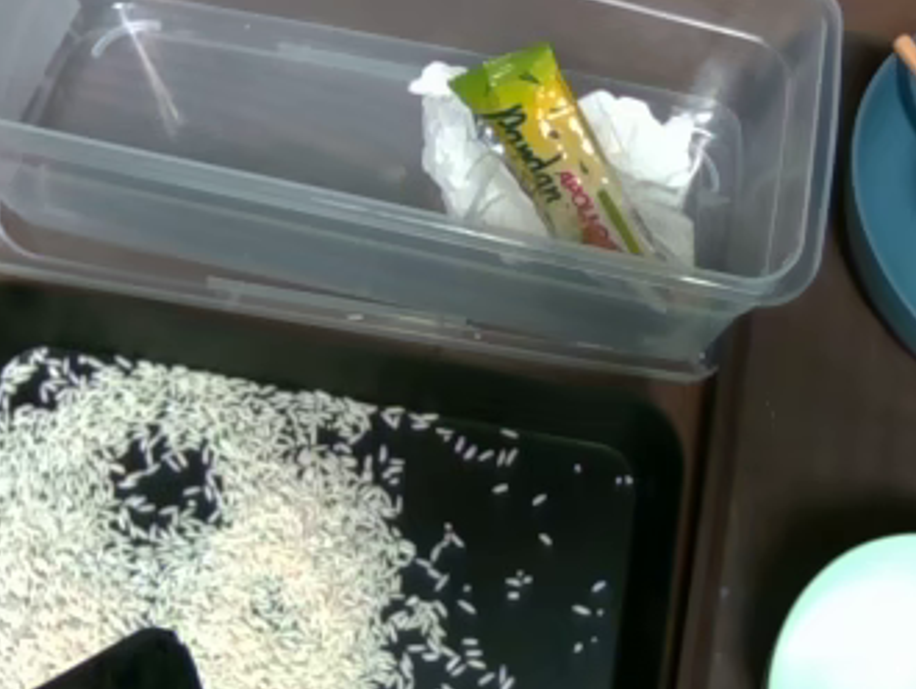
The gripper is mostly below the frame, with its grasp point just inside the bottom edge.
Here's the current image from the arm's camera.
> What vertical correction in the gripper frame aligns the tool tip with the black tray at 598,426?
It's 11.0 cm down.
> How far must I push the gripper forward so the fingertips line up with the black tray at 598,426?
Close to 23.6 cm.
